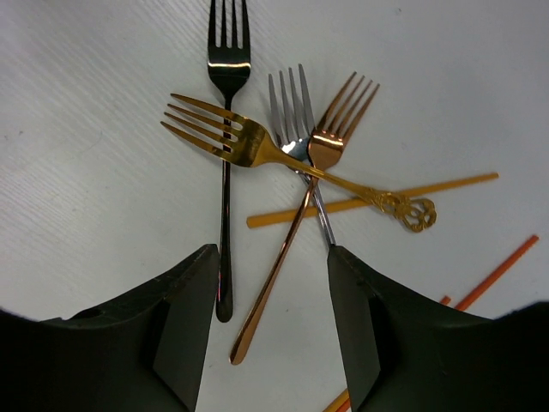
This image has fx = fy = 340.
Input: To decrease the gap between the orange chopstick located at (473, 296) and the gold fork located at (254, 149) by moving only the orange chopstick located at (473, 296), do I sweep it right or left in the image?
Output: left
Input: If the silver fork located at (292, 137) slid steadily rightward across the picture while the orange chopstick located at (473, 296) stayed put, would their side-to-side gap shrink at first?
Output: yes
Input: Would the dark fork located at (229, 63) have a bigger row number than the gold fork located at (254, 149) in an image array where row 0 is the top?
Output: no
